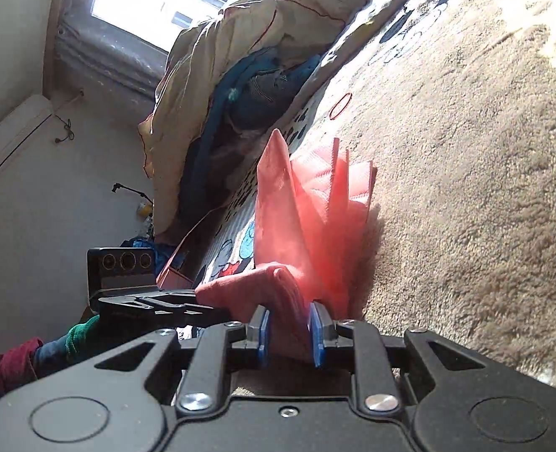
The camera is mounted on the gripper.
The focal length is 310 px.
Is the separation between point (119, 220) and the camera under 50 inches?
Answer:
no
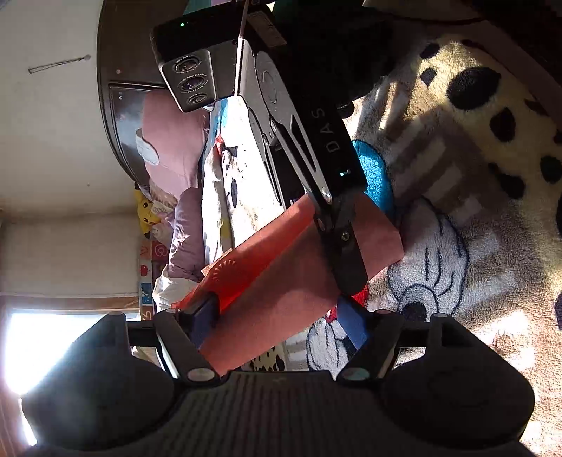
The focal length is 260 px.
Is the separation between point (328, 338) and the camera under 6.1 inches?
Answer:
no
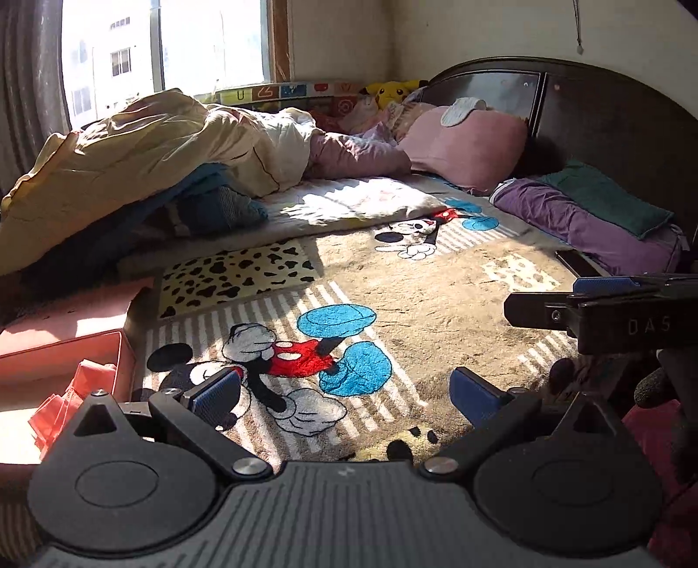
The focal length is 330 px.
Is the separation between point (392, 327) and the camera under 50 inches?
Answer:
yes
